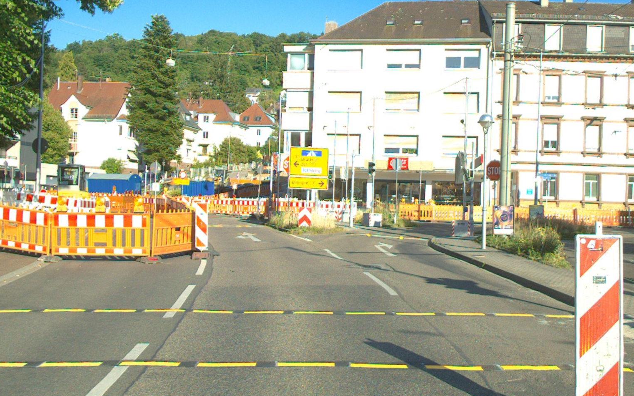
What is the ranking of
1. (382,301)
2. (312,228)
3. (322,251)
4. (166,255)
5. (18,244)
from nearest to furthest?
(382,301) → (18,244) → (166,255) → (322,251) → (312,228)

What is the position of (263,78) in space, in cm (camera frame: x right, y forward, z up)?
(-343, 4359, 736)

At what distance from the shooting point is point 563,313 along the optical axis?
924cm

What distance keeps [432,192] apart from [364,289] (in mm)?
38037

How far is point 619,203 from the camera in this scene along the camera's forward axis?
1854 inches

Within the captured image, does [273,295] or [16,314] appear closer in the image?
[16,314]

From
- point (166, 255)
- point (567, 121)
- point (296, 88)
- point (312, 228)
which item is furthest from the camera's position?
point (296, 88)

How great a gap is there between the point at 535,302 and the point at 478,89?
39398mm

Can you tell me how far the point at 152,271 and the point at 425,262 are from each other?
6381 mm

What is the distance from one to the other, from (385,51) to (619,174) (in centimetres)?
1855

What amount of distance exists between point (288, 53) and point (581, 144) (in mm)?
22334

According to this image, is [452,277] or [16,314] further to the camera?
[452,277]

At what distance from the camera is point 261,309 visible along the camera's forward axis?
30.0 ft

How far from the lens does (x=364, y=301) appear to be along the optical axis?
9.93 m

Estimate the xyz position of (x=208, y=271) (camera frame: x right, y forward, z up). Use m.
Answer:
(-2.17, 13.57, -1.39)

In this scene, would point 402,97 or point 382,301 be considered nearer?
point 382,301

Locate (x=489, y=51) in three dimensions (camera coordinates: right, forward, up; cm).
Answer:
(1224, 4743, 993)

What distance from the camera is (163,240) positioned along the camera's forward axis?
1545 cm

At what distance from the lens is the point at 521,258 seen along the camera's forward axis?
1635cm

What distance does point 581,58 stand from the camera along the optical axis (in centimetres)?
4717

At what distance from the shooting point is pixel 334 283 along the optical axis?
11705 mm

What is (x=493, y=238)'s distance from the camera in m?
21.3

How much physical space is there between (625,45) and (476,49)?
10428 mm
